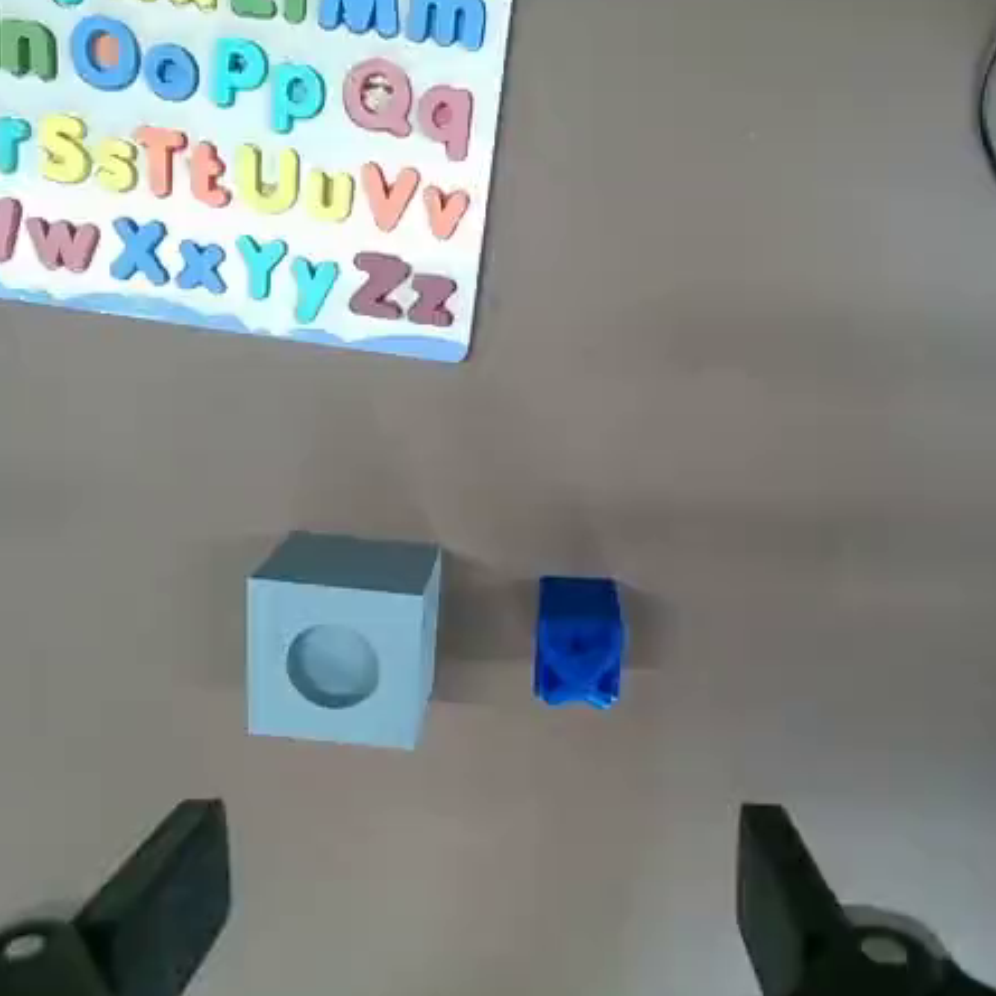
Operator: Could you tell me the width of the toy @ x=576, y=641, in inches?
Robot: 1.9in
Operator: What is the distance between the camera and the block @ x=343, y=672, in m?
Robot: 0.468m
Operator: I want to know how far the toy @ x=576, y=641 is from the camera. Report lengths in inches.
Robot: 17.9in
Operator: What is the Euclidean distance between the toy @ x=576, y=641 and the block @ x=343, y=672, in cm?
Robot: 12.7cm
